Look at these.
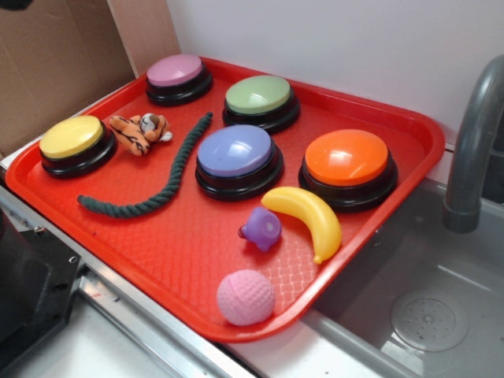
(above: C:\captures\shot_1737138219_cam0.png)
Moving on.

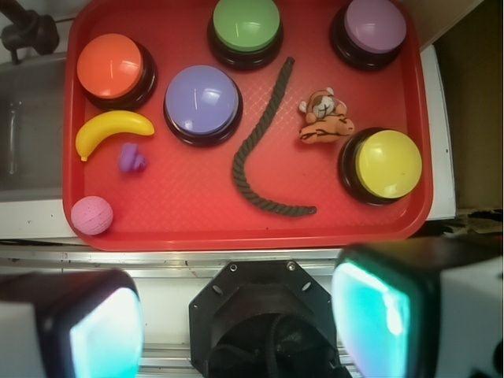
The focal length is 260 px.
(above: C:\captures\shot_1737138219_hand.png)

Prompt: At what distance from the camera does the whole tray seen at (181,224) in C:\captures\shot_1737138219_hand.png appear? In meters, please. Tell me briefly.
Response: About 0.292 m.

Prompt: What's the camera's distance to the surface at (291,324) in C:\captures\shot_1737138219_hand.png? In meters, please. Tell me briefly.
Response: Close to 0.201 m.

